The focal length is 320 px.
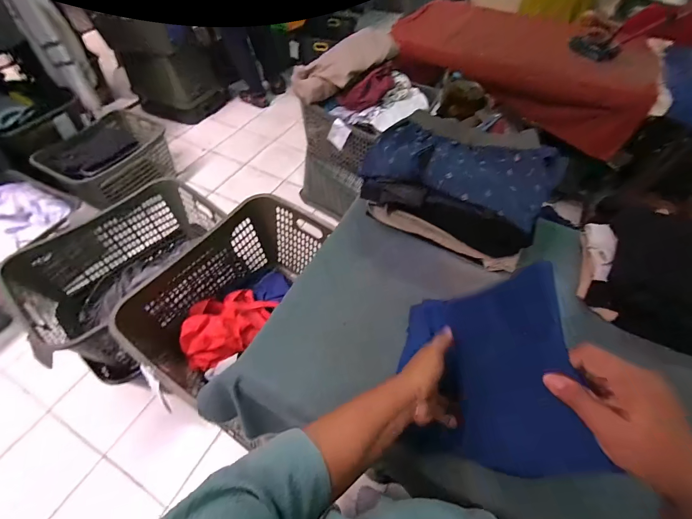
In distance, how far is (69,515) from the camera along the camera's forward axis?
3.332 feet

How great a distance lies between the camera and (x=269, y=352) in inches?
20.51

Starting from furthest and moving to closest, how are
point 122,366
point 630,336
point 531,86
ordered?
point 531,86
point 122,366
point 630,336

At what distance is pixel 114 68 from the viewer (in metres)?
2.146

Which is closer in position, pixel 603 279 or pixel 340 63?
pixel 603 279

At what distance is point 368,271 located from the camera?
0.618 metres

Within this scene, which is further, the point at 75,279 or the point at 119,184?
the point at 119,184

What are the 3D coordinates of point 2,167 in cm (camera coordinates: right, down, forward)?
(-165.0, -44.0, 155.2)

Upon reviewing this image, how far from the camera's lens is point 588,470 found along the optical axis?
30.4 cm

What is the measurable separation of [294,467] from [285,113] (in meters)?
2.636

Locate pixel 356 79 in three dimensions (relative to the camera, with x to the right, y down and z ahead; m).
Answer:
(0.038, -0.671, 1.205)

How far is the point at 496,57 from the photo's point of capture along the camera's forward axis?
5.246 feet

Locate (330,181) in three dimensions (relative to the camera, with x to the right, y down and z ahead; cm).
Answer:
(-7.6, -38.8, 161.1)

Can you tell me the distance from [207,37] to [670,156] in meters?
2.618

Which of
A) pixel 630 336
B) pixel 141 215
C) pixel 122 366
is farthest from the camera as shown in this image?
pixel 141 215

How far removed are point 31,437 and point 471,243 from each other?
5.048ft

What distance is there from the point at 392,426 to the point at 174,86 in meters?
2.193

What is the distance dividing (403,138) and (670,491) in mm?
577

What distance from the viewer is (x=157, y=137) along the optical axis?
5.542ft

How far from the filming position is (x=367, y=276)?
0.610 meters

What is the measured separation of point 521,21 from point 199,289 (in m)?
1.751

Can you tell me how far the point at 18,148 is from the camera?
1.519m

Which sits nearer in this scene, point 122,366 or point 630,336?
point 630,336
